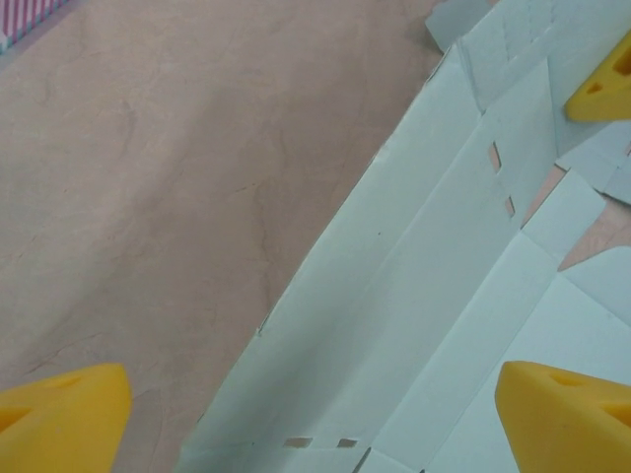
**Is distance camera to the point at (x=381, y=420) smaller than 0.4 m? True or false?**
true

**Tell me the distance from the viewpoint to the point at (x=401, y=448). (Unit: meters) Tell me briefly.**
Approximately 0.223 m.

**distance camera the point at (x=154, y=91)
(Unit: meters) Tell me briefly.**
Depth: 0.352 m.

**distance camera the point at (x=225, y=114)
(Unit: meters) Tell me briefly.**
Maybe 0.347 m.

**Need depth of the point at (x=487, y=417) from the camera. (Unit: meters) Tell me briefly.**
0.246 m from the camera.

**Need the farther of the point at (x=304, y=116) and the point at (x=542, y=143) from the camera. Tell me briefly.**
That would be the point at (x=304, y=116).

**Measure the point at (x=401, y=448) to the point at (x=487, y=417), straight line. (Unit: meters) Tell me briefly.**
Best guess: 0.065 m.

